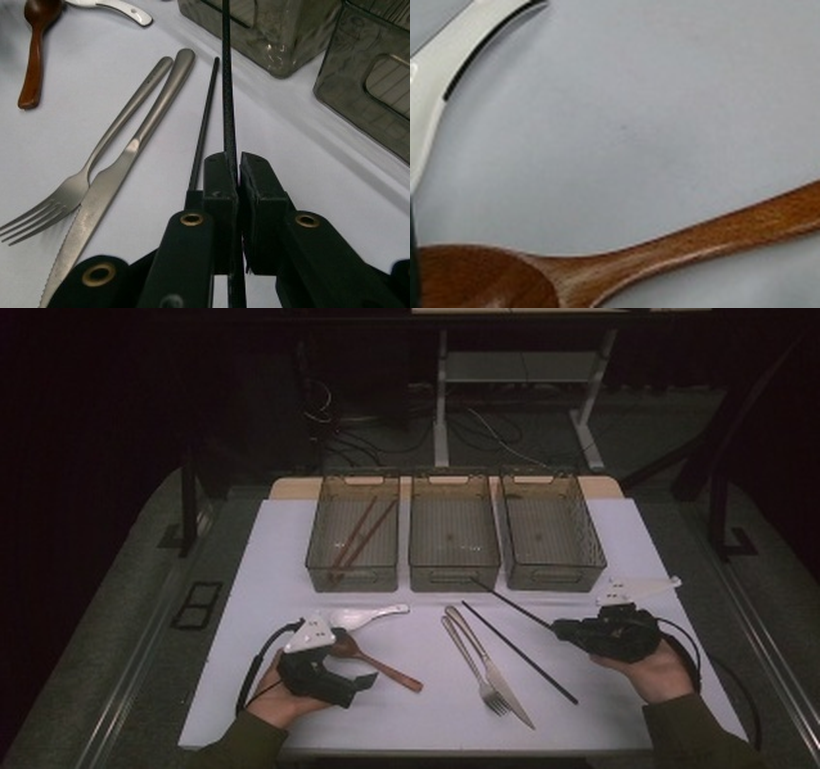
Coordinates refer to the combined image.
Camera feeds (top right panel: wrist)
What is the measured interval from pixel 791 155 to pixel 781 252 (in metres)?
0.035

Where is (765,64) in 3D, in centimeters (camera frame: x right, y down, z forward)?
(5.3, -3.2, 18.7)

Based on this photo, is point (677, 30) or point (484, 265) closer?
point (484, 265)

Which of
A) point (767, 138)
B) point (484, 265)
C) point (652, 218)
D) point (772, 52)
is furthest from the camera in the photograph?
point (772, 52)

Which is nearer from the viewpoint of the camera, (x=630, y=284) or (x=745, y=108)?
(x=630, y=284)

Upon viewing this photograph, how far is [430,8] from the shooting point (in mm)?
187

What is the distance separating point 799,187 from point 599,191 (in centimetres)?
5.9

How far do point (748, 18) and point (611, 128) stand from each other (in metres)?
0.079

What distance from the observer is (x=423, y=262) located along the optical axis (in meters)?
0.117

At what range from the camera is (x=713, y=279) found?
5.29 inches

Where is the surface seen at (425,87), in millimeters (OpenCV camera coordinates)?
(-52, -18, 148)

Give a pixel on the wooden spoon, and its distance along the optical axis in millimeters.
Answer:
(599, 275), 121 millimeters

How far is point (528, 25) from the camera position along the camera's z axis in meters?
0.187

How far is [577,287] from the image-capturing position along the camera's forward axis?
0.388 ft

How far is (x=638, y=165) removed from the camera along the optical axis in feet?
0.507

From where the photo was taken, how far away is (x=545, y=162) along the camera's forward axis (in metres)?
0.152

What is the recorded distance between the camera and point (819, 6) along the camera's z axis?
0.696 ft

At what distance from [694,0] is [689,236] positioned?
0.109 m
